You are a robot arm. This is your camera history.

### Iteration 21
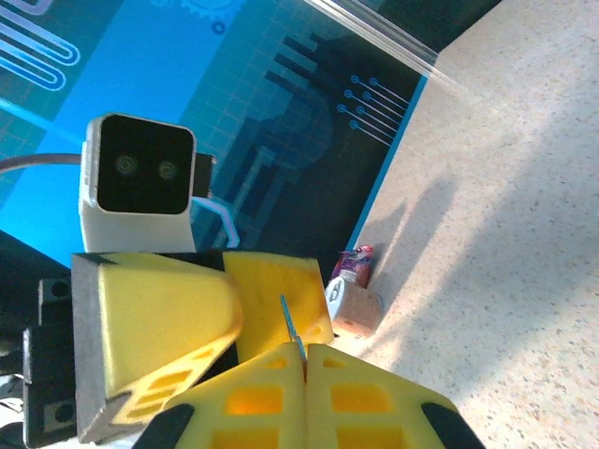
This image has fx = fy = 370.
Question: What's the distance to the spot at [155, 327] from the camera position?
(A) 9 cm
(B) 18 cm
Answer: A

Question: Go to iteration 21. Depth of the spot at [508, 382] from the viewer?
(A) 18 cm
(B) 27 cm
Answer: B


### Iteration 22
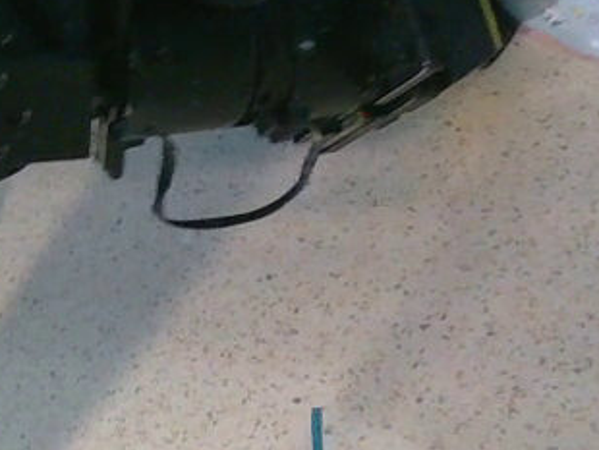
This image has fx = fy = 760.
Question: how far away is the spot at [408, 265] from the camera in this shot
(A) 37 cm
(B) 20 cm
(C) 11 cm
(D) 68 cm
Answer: A

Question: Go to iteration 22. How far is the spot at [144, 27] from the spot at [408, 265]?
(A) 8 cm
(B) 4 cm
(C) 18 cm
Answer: C

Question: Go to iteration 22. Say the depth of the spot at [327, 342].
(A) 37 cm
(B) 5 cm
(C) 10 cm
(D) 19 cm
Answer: A


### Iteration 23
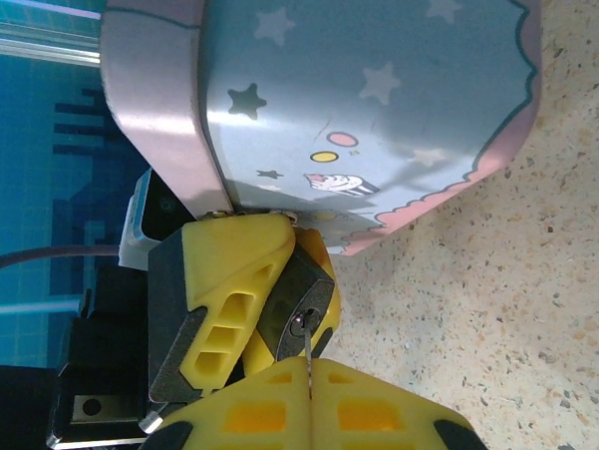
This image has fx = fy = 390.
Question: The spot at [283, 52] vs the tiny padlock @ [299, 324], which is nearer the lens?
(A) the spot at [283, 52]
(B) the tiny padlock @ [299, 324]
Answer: A

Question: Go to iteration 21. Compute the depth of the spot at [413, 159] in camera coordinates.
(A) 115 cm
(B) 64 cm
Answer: B


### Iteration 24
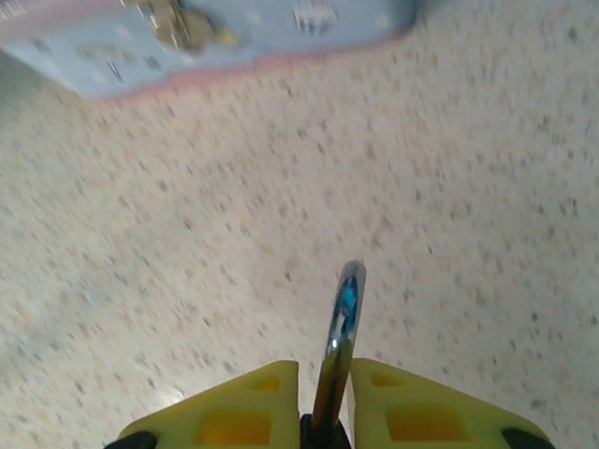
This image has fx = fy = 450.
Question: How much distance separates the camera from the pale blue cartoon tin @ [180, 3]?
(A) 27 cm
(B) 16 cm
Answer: B

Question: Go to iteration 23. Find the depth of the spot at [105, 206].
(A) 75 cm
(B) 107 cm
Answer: A

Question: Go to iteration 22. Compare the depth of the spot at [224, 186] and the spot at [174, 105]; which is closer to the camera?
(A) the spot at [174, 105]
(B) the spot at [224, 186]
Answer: A

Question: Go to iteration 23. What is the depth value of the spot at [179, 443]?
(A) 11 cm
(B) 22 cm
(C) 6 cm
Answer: C

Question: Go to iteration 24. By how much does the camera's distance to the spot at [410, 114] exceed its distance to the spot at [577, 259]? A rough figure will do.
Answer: 3 cm

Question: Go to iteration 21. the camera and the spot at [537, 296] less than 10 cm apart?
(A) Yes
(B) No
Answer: B

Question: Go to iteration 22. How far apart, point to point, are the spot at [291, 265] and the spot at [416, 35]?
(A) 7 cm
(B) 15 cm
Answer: B

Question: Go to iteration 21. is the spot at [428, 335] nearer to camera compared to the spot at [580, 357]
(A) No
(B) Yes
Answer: A

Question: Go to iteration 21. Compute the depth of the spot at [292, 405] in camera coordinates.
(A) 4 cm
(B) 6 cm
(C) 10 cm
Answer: B

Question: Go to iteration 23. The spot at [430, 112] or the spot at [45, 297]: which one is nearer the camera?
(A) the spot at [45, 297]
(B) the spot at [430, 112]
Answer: B

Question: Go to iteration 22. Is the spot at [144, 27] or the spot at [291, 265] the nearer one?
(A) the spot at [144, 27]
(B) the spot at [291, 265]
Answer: A

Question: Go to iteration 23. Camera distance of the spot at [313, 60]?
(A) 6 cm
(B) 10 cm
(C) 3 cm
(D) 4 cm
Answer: A

